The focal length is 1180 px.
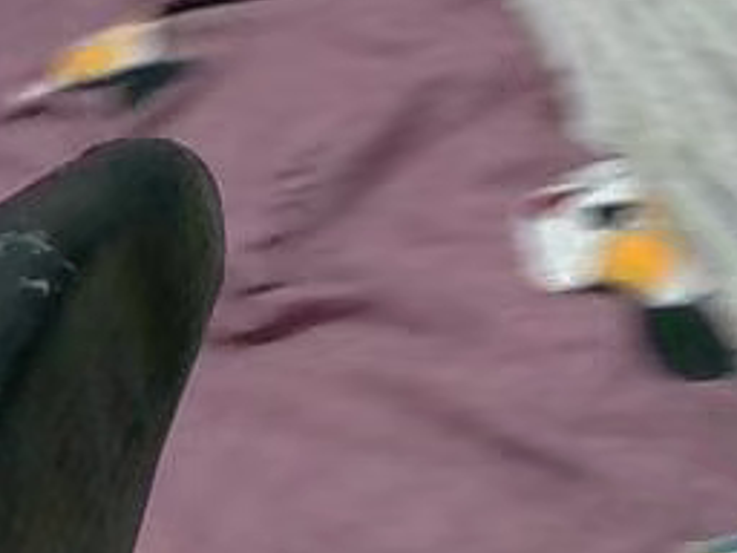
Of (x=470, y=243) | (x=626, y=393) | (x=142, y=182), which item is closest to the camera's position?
(x=142, y=182)

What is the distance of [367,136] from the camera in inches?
23.26

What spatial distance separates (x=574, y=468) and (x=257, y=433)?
12.8cm

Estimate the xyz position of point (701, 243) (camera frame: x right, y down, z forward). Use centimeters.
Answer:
(16.3, -1.6, 56.4)

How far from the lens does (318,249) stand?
21.54 inches

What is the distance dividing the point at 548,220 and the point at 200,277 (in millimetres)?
460

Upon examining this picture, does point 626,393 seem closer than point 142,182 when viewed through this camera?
No

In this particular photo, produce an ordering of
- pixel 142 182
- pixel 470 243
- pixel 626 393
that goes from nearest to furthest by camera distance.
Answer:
pixel 142 182
pixel 626 393
pixel 470 243

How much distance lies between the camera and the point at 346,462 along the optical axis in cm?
46.9

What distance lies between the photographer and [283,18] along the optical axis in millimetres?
689

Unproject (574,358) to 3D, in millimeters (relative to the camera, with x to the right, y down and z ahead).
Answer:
(87, 34, 493)

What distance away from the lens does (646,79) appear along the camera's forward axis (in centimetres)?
65.8

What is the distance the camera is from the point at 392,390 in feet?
1.62

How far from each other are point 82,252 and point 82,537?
18mm

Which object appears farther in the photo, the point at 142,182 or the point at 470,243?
the point at 470,243

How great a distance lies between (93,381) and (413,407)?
16.11 inches

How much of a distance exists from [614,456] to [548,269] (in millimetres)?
107

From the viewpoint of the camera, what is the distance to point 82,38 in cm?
70.5

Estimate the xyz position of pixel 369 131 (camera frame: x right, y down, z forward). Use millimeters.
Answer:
(1, -73, 592)

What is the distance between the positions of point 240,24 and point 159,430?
615 millimetres

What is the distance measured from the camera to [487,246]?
54.5cm

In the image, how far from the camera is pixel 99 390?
8.1 cm

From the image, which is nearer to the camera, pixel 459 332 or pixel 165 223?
pixel 165 223
